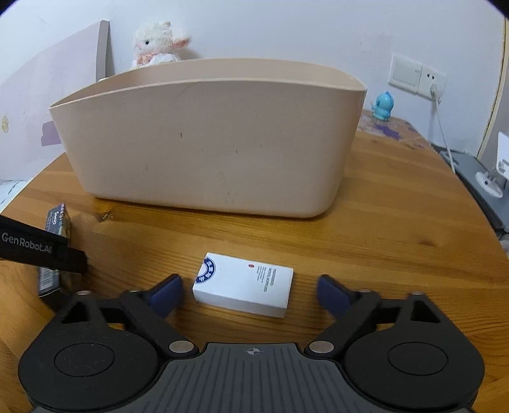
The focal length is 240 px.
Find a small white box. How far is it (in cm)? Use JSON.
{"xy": [243, 287], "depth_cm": 14.2}
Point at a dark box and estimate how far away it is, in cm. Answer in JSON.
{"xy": [57, 219], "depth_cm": 16.8}
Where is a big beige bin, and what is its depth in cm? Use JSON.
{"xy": [209, 143], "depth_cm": 14.3}
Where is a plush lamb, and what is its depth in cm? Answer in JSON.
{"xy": [158, 43], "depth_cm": 39.3}
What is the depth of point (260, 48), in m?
0.467
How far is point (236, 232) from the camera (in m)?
0.196
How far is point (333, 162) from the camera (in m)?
0.148
